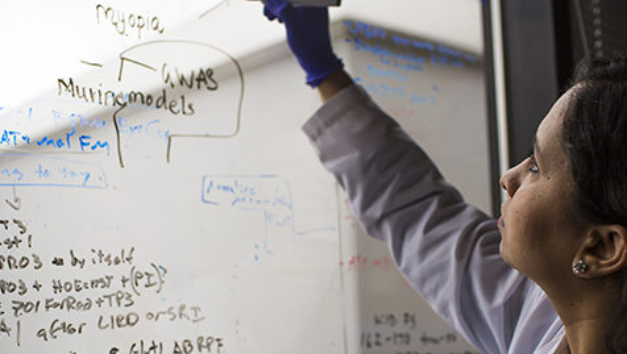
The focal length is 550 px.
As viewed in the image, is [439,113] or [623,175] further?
[439,113]

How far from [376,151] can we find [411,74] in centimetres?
31

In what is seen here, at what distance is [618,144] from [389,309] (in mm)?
669

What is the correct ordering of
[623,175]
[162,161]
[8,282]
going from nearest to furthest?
[623,175]
[8,282]
[162,161]

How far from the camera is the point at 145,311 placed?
884mm

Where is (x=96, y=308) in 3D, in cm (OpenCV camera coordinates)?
(-33, 20, 84)

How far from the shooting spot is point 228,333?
96 centimetres

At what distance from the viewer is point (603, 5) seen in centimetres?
146

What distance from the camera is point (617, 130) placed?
0.65m

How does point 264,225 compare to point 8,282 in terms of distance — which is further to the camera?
point 264,225

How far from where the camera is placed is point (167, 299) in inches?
35.7

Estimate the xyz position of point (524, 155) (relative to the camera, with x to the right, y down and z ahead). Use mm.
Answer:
(508, -51, 1325)

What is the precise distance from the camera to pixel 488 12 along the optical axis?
54.4 inches

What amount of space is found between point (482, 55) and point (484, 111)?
0.45ft

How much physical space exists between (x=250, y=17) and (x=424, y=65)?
462mm

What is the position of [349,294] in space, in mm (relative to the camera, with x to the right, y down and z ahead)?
(75, 242, 1134)

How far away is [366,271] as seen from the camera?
1.17 meters

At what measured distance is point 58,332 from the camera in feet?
2.66

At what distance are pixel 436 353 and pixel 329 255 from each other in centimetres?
38

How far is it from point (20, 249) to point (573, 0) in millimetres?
1344

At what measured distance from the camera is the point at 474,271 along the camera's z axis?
98 cm

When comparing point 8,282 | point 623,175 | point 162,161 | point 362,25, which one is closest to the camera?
point 623,175

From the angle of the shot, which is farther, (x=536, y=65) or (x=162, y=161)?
(x=536, y=65)
